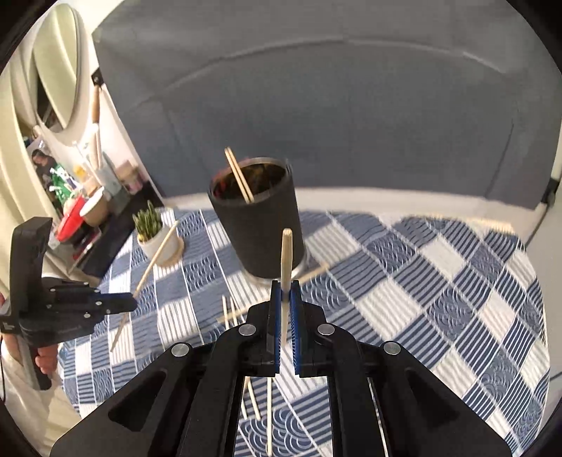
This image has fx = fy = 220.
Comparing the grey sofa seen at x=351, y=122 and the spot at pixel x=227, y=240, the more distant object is the spot at pixel x=227, y=240.
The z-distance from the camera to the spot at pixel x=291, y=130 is 38 centimeters.
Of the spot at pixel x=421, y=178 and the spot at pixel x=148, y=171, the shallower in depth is the spot at pixel x=421, y=178.
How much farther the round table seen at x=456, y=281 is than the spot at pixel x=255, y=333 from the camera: 18 centimeters.
